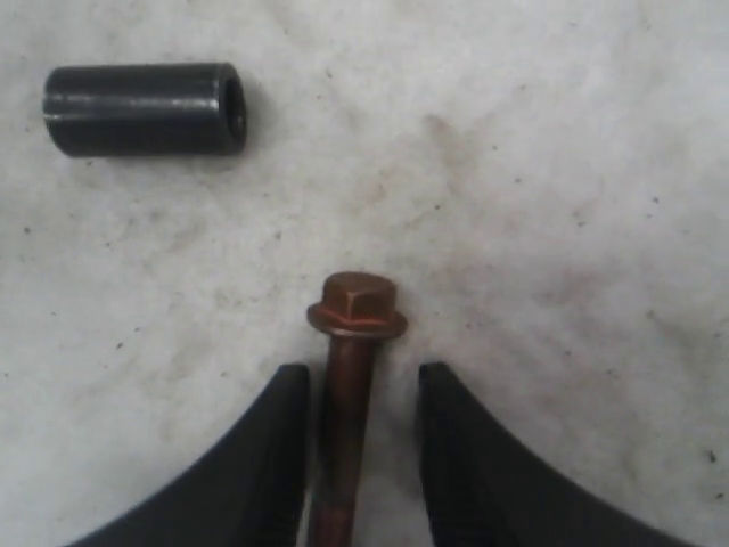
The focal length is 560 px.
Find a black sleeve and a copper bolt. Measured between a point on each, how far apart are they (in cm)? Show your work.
Black sleeve: pixel (142, 108), depth ≈ 10.4 cm
Copper bolt: pixel (354, 315), depth ≈ 10.5 cm
Difference across the image ≈ 5.5 cm
Depth difference = 10.5 − 10.4 = 0.1 cm
Total distance = √(difference across the image² + depth difference²) = √(5.5² + 0.1²) = 5.5 cm
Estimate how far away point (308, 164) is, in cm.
11.8
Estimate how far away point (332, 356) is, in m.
0.112
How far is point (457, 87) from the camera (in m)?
0.115
